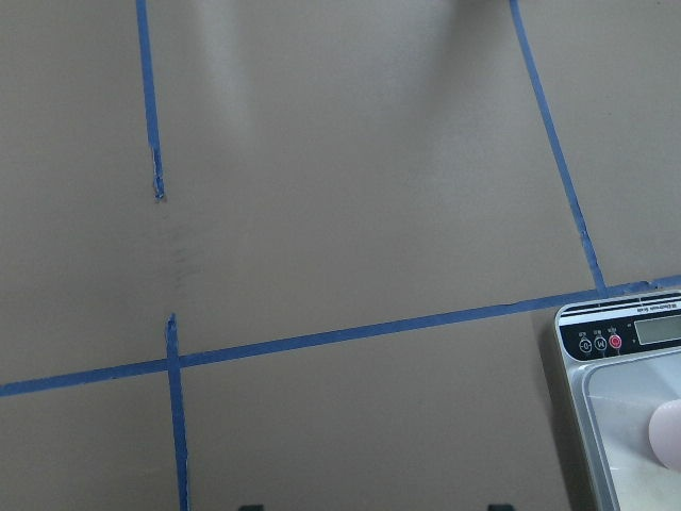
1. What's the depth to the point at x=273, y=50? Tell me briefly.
50.4 centimetres, roughly.
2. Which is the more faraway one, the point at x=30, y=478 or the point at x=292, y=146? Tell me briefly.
Farther: the point at x=292, y=146
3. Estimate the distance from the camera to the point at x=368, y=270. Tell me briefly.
About 45.6 centimetres.
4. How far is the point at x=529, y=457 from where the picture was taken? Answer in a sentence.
That's 42.9 centimetres.
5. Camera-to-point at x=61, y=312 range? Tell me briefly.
41.5 centimetres or so.
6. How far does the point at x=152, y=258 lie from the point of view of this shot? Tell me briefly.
Roughly 43.6 centimetres from the viewpoint.
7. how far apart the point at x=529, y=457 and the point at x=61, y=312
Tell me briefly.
About 41.8 centimetres, straight-line.
